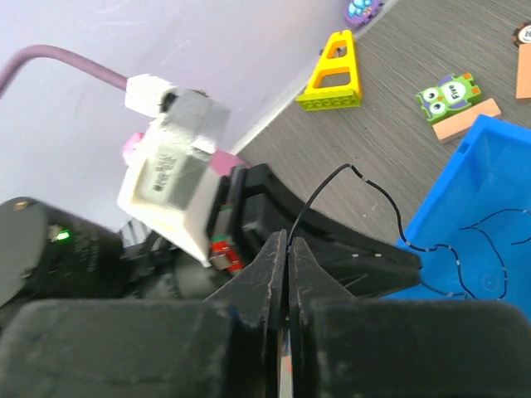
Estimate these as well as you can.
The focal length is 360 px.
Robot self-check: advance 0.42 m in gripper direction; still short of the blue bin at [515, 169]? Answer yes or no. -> No
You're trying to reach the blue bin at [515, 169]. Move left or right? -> Right, that's it.
